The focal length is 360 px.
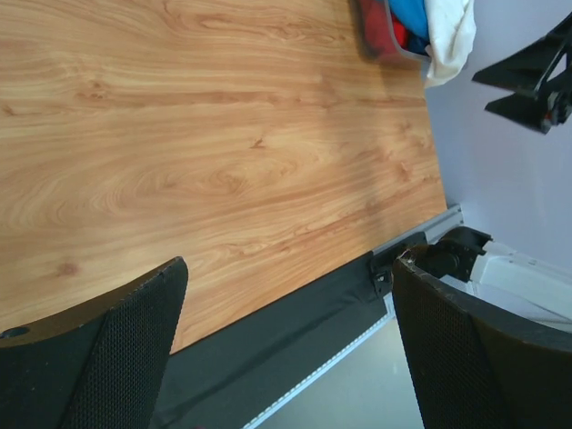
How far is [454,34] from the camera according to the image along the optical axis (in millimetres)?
637

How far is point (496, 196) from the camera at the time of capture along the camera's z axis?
0.797m

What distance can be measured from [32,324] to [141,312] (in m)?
0.030

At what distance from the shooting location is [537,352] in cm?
6.1

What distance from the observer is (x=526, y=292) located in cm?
49.4

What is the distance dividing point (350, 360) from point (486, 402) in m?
0.503

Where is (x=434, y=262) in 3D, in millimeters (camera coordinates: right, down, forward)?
(240, 77, 568)

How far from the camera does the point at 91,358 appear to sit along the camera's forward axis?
79mm

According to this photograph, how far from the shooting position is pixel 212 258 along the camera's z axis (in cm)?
40.9

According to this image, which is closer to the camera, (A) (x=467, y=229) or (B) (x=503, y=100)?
(B) (x=503, y=100)

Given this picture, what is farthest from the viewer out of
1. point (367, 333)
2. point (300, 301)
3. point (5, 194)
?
point (367, 333)

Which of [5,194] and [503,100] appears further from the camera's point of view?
[503,100]

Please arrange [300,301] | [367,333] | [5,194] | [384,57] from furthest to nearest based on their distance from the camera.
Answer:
1. [384,57]
2. [367,333]
3. [300,301]
4. [5,194]

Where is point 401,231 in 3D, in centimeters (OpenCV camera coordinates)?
(22.4, 3.3, 68.3)

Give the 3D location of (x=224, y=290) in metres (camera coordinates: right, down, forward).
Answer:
(-0.072, 0.089, 0.416)

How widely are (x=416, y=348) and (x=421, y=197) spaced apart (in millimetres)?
680

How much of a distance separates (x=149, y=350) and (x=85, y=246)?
257 millimetres

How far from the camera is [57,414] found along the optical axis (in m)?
0.069

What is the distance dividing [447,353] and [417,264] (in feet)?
1.744

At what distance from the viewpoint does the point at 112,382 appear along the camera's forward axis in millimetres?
87

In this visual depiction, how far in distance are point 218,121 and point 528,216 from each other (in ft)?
2.303

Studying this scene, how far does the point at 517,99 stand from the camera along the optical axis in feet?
1.582

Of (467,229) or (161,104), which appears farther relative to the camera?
(467,229)
